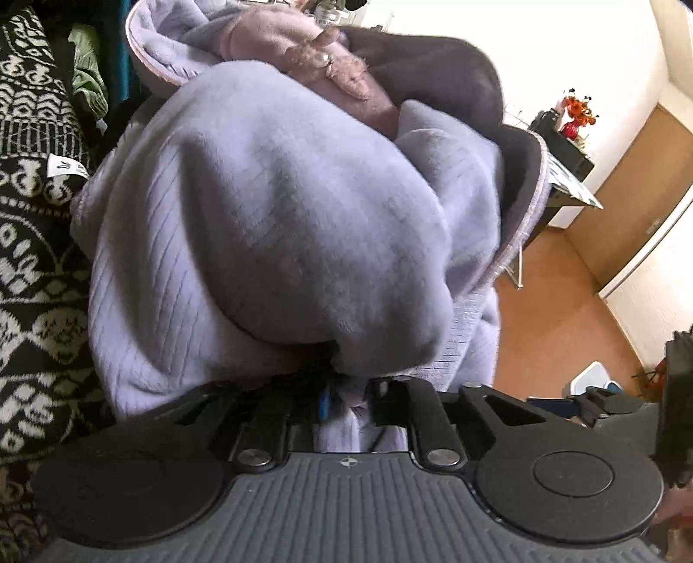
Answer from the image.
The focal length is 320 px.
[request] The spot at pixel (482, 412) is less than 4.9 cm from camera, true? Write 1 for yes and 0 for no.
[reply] 0
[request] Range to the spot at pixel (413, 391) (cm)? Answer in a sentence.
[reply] Relative to the camera, the spot at pixel (413, 391) sits at a depth of 9.2 cm.
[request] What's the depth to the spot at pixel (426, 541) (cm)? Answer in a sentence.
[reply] The estimated depth of the spot at pixel (426, 541) from the camera is 3.8 cm.
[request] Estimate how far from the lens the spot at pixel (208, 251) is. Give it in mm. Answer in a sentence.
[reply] Looking through the camera, the spot at pixel (208, 251) is about 83 mm away.
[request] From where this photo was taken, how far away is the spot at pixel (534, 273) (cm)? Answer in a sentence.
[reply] Seen from the camera, the spot at pixel (534, 273) lies at a depth of 199.2 cm.
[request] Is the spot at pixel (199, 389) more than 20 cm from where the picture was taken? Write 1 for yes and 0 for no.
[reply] 0
